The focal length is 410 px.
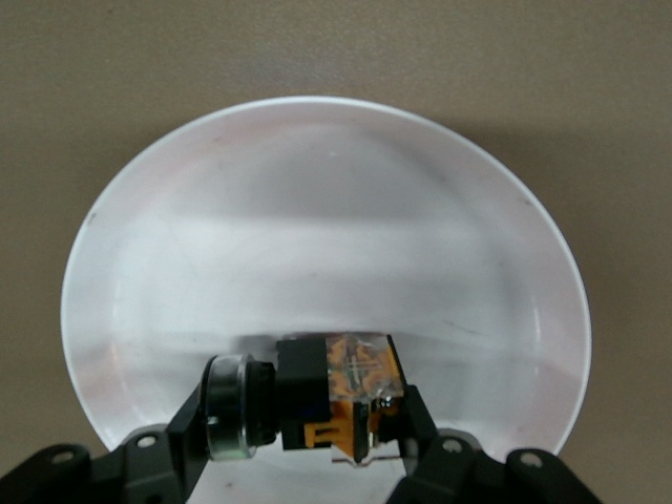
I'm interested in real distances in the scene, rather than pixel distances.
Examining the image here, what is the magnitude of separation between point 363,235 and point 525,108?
0.067 metres

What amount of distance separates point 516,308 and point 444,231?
0.130 feet

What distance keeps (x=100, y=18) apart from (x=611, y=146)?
171 millimetres

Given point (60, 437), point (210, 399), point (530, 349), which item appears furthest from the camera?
point (60, 437)

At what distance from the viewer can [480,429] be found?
0.165 metres

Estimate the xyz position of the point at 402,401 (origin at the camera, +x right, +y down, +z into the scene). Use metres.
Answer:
(0.021, 0.049, 0.135)

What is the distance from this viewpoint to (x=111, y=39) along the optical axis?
131 millimetres

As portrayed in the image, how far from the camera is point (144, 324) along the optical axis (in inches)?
6.26

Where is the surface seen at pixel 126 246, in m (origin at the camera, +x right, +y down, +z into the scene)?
(-0.075, -0.003, 0.142)

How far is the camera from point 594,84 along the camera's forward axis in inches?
4.97

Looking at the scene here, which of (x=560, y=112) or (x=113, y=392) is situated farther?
(x=113, y=392)

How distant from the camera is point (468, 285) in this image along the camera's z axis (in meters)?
0.149

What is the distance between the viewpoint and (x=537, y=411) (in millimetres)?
152

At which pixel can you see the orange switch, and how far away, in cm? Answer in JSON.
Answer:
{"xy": [337, 394], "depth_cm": 12.9}

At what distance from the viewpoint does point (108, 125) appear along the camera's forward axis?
140mm

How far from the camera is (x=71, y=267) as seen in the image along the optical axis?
0.433 feet

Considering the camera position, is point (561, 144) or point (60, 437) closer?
point (561, 144)
